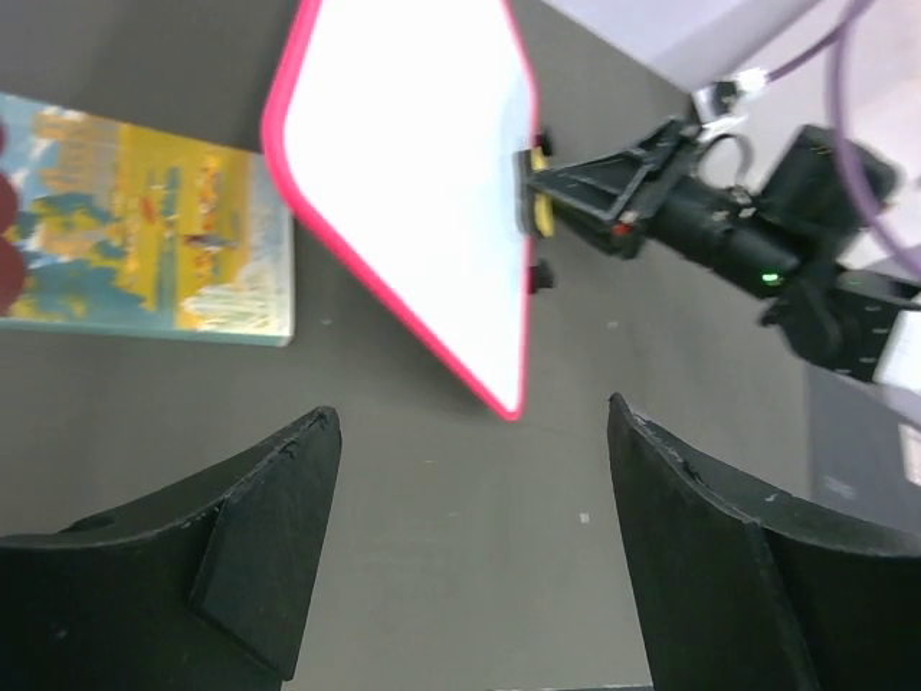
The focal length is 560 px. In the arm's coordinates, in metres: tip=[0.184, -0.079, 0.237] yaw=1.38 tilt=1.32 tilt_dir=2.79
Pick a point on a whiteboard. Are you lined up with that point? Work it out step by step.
Whiteboard: pixel (400, 108)
Going straight down, the gripper lands at: (277, 508)
Offset right in the picture ~ 0.000 m
Offset up in the picture ~ 0.172 m
Picture right, in the arm's axes = (cos(yaw), sin(yaw)) = (cos(1.38), sin(1.38)) = (0.190, 0.982)
Picture up, in the arm's axes = (-sin(yaw), cos(yaw)) = (-0.982, 0.190)
Move = offset right * picture right + offset up * picture up = 0.000 * (0.190, 0.982) + 0.172 * (-0.982, 0.190) = (-0.169, 0.033) m
New position = tip + move = (0.184, -0.079) + (-0.169, 0.033) = (0.015, -0.046) m
Length of the move = sqrt((-0.169)**2 + 0.033**2) = 0.172 m
Lined up (within 0.02 m)? 0.172 >= 0.02, so no
